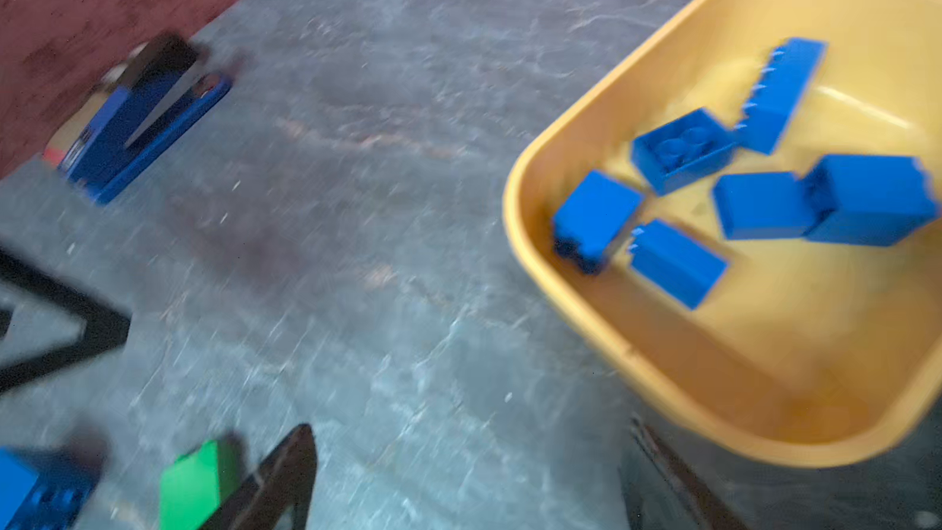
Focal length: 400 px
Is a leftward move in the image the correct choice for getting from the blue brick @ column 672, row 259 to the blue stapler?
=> yes
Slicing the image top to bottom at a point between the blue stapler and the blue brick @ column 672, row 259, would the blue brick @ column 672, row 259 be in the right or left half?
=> right
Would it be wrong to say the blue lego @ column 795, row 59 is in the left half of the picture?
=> yes
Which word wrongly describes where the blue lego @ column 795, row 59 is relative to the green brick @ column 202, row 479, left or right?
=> left
